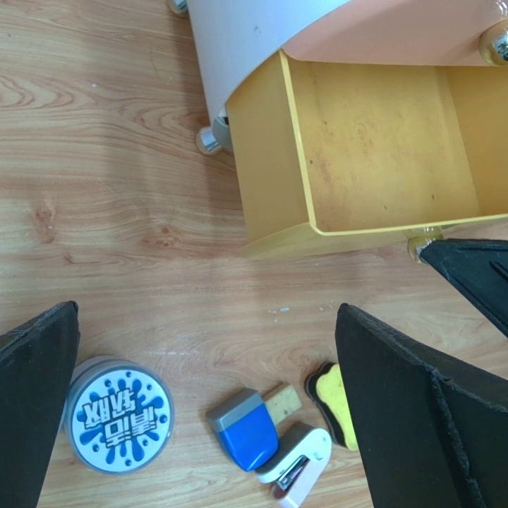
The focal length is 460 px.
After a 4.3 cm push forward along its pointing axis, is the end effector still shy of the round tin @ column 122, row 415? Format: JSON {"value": false}
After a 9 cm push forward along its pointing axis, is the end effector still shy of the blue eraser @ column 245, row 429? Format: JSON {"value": false}
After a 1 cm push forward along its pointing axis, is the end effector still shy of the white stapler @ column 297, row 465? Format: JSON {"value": true}
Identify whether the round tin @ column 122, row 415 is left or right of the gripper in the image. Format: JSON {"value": "left"}
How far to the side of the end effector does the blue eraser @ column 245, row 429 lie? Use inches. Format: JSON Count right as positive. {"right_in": 1}
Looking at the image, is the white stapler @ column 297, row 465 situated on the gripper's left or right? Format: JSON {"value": "right"}
